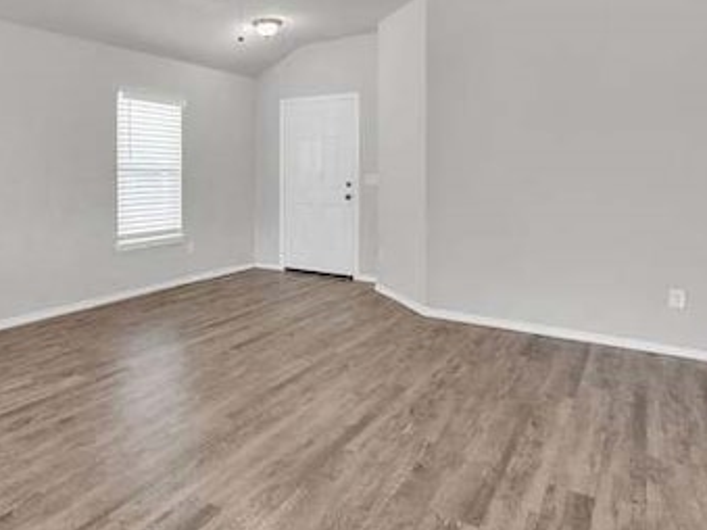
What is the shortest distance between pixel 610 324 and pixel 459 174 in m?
1.50

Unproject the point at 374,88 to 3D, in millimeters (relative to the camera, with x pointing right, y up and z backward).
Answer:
(199, 1927, -6390)

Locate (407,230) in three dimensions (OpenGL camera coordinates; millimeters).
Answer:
(447, 336, -5579)

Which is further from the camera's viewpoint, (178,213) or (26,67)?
(178,213)

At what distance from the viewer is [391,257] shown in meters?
5.95

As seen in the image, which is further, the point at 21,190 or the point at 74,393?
the point at 21,190

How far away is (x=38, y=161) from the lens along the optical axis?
14.8 ft

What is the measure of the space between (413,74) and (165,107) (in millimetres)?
2577

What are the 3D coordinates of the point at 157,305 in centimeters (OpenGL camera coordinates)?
(-184, -38, -533)

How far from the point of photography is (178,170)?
20.1ft

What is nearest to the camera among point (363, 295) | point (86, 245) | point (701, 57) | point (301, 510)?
point (301, 510)

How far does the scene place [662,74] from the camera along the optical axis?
434 centimetres

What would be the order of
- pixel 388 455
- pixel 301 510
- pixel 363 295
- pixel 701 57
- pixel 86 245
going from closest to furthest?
1. pixel 301 510
2. pixel 388 455
3. pixel 701 57
4. pixel 86 245
5. pixel 363 295

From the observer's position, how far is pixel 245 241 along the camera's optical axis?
24.0 feet

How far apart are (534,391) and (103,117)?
4151mm

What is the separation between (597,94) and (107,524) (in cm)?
415

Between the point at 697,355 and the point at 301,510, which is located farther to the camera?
the point at 697,355

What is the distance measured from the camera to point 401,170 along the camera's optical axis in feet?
18.4

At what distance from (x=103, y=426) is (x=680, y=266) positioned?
151 inches

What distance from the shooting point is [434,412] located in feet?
10.9

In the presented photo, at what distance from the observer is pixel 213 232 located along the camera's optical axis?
22.2 ft

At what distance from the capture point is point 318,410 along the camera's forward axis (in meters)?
3.22

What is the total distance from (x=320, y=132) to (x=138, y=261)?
2596 mm
